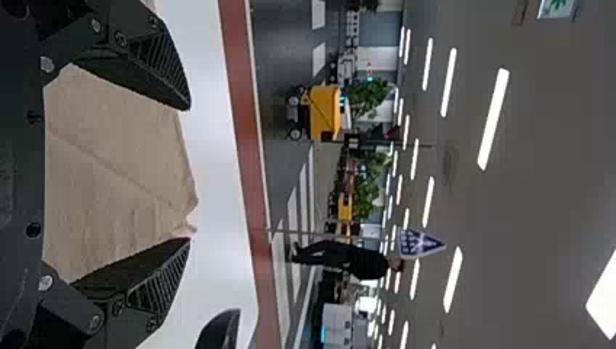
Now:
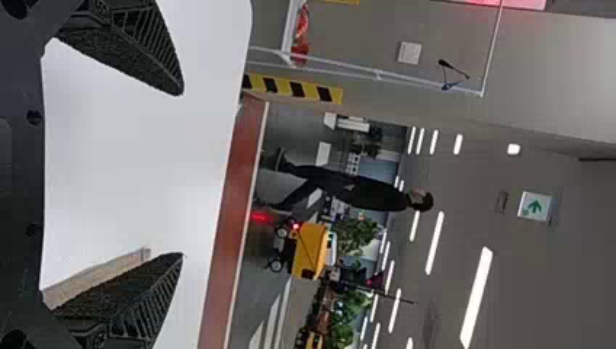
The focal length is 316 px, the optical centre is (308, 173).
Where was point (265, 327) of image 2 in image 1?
[298, 192]
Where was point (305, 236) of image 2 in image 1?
[317, 98]
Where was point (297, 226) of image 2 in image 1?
[306, 91]
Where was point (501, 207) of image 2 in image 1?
[520, 17]
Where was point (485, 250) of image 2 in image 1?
[502, 72]
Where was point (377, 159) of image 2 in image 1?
[378, 12]
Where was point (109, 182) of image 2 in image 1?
out of view
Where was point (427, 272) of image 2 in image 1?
[443, 114]
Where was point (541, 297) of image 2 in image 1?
[558, 98]
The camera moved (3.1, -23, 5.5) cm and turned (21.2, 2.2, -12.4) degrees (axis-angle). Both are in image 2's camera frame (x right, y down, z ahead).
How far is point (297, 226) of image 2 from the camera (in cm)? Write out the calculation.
In image 1: (306, 91)
Lens distortion: small
Without the rotation = (306, 91) rotated by (-21.2, -2.2, 12.4) degrees = (299, 209)
Disparity in y = 209 - 226 = -17 px
Pixels from centre = 209 - 173 = 36 px
Depth = (focal length * move down - pixels from centre * move ahead) / disparity = (316 * (-23) - 36 * 5.5) / (-17) = (-7268 - 198) / (-17) = -7466 / (-17) = 439.2 cm
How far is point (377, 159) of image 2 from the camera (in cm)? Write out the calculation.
In image 1: (378, 12)
Lens distortion: small
Without the rotation = (378, 12) rotated by (-21.2, -2.2, 12.4) degrees = (377, 156)
Disparity in y = 156 - 159 = -3 px, too small to triangulate
Estimated depth: about 1453.4 cm
